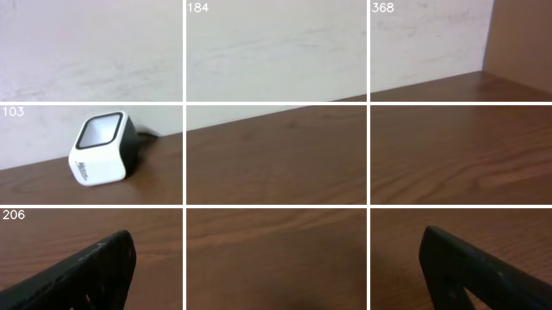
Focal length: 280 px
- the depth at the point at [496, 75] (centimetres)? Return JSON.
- {"value_cm": 58.6}
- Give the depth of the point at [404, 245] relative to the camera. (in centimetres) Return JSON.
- {"value_cm": 27.3}
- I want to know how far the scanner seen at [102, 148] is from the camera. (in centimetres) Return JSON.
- {"value_cm": 44.9}
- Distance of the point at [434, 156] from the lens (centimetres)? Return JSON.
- {"value_cm": 38.8}
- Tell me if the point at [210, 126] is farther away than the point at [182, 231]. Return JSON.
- {"value": true}
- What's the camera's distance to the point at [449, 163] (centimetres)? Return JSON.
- {"value_cm": 36.9}
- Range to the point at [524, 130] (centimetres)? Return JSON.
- {"value_cm": 40.1}
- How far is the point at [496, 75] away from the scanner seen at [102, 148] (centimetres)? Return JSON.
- {"value_cm": 77.7}
